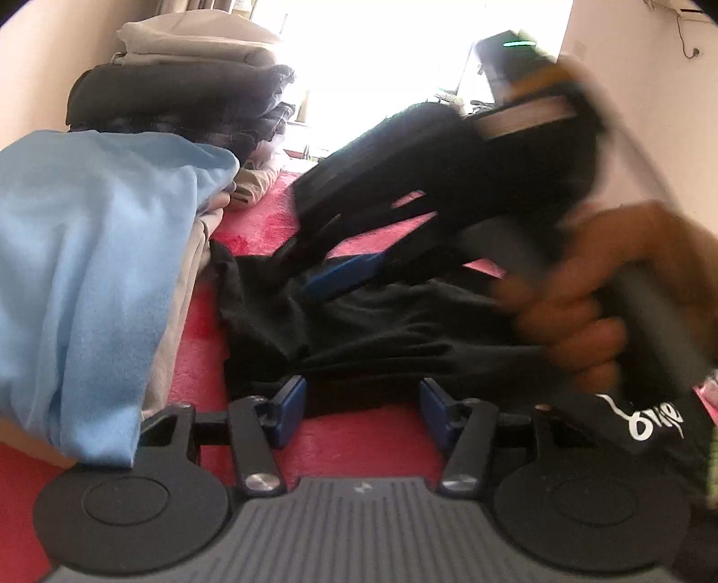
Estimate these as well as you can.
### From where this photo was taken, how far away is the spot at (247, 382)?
0.145m.

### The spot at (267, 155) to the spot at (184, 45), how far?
0.178m.

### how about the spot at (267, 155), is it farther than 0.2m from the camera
Yes.

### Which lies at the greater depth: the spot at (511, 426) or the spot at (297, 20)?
The spot at (297, 20).

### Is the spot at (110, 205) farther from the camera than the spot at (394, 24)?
No.

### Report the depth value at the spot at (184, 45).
0.242m.

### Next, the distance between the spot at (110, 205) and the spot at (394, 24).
3.533m.

